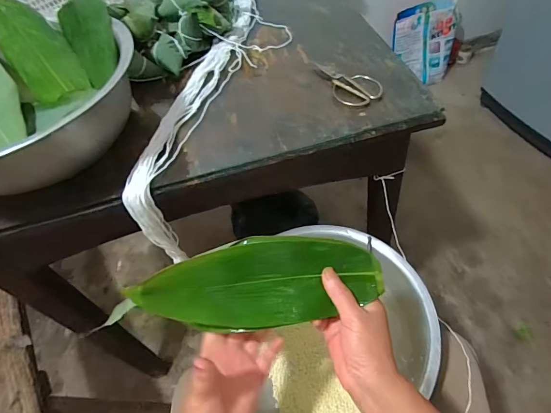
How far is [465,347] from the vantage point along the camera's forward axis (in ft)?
1.888

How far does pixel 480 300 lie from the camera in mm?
1109

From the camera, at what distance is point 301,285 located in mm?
385

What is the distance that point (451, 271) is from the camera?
1174 mm

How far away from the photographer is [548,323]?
102.2 cm

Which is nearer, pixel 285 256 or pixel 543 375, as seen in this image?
pixel 285 256

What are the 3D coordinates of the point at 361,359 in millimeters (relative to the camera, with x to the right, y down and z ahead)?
(85, 151, 336)

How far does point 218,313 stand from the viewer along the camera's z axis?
1.221 feet

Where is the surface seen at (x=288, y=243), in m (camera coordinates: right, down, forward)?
(0.015, 0.042, 0.391)

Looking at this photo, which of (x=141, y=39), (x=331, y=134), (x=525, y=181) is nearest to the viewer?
(x=331, y=134)

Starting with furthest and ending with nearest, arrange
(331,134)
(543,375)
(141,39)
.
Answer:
(543,375), (141,39), (331,134)

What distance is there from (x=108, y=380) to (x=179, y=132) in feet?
3.205

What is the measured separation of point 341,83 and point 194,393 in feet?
1.593

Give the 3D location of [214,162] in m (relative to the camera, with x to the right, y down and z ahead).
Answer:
(-0.087, -0.064, 0.512)

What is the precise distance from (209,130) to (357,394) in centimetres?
41.5

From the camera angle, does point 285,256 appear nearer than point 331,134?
Yes

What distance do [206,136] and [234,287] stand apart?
0.264 meters

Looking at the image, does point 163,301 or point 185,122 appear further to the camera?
point 185,122

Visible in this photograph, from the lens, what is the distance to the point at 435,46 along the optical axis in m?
1.661

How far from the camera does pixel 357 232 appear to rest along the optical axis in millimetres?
639

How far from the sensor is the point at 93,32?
1.788 ft

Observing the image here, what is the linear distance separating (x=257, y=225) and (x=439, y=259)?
657 mm

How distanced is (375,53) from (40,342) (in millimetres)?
1332
